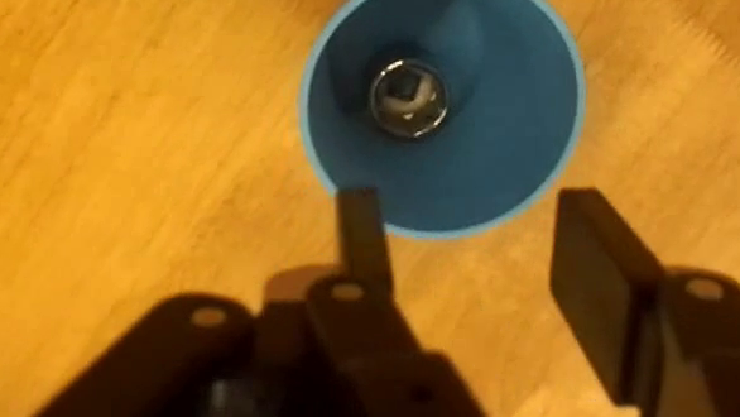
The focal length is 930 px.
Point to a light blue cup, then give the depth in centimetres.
(509,116), 29.4 cm
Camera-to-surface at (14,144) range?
approximately 33.1 cm
